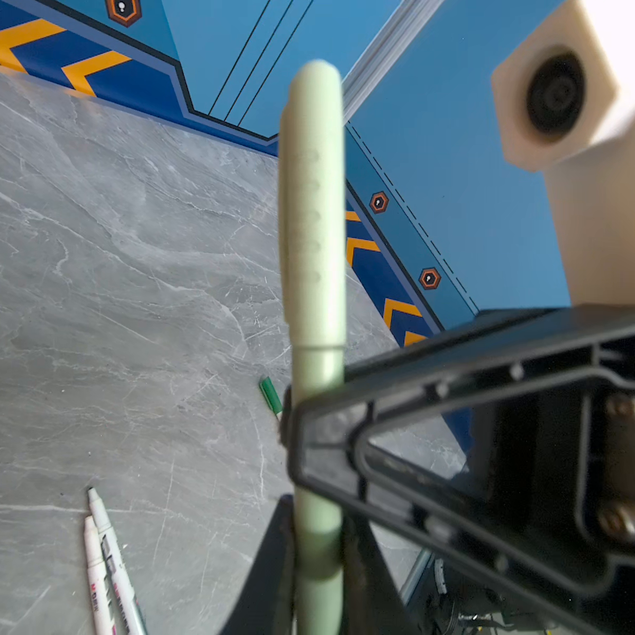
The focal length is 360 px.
From the camera's view, if a tape measure were pulled out from the gripper to reach the white-barrelled pens at <105, 549>, which way would it extend, left or right? left
Suppose a lens blur is added that grows stronger with distance from the camera. Which of the white-barrelled pens at <105, 549> or the pale sage-green plastic pen at <315, 368> would be more blurred? the white-barrelled pens
If this photo were printed on clear film and viewed from the back, would the white-barrelled pens at <105, 549> be on the right or left of the pale sage-green plastic pen at <315, 368>? right
A robot ignoring depth compares the image sizes of the white-barrelled pens at <105, 549> and the pale sage-green plastic pen at <315, 368>. Would it underestimate or overestimate the true size of the pale sage-green plastic pen at <315, 368> relative to the white-barrelled pens at <105, 549>? overestimate
